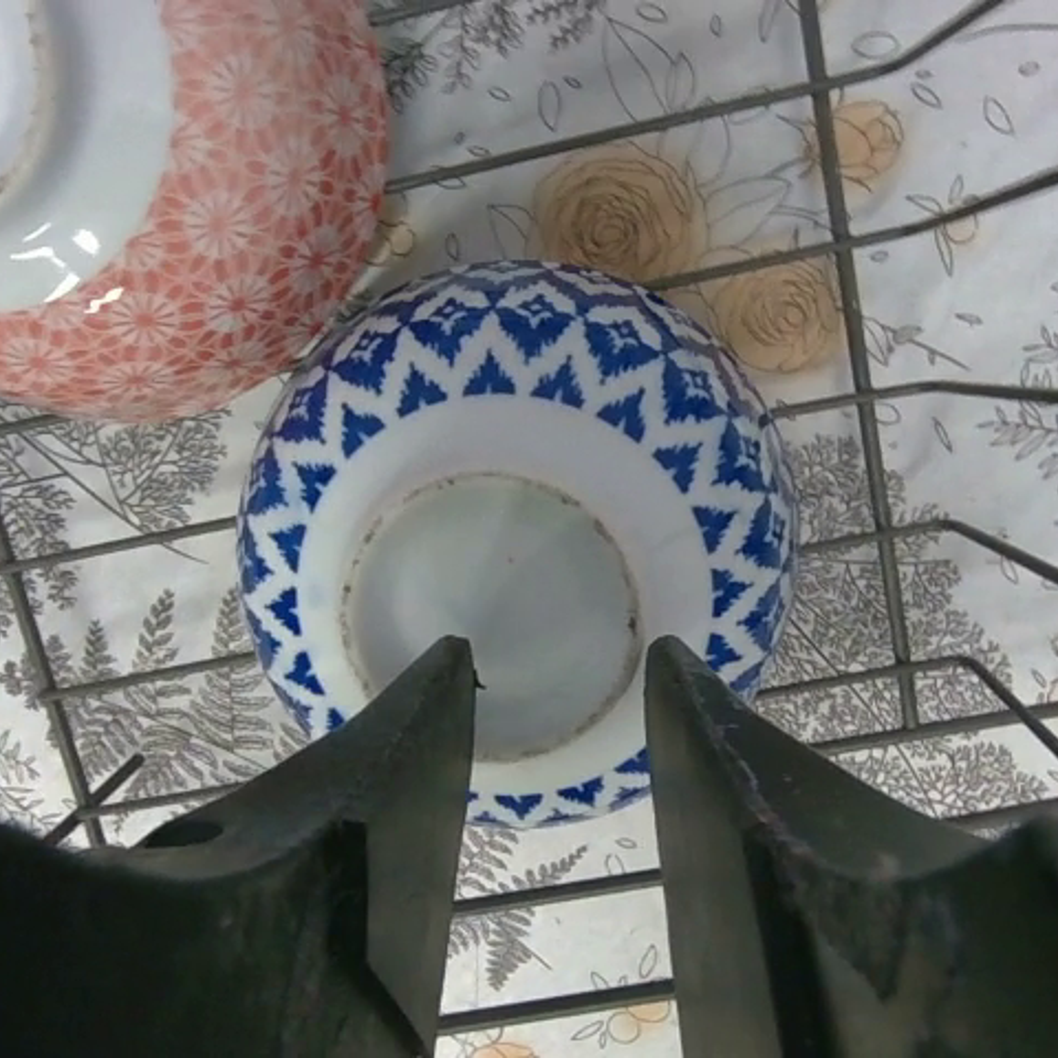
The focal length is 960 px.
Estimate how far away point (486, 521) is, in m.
0.141
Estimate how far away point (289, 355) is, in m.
0.195
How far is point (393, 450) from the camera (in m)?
0.146
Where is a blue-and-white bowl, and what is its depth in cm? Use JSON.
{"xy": [523, 494], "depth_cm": 14.0}
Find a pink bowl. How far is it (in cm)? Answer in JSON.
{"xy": [95, 243], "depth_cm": 14.8}
